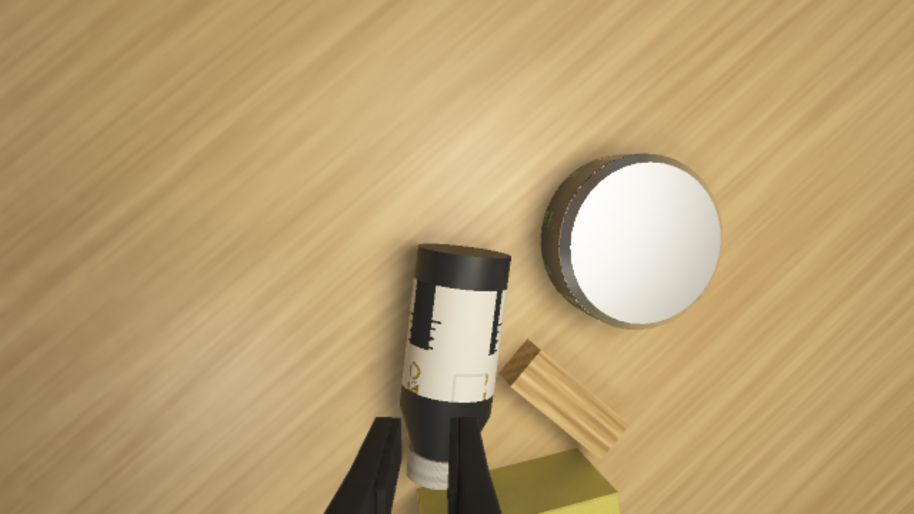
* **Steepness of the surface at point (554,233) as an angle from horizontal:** 88 deg
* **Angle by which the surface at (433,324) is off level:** 40 deg
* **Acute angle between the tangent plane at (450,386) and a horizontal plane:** 10 deg
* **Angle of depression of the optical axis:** 76 deg
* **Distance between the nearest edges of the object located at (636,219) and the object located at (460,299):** 0.022 meters
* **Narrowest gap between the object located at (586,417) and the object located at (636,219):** 0.028 meters
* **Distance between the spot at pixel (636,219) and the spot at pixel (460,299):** 0.092 meters
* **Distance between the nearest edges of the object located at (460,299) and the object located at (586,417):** 0.009 meters
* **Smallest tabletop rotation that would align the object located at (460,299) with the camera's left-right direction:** 83 deg
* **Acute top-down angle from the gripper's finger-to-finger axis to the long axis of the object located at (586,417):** 42 deg
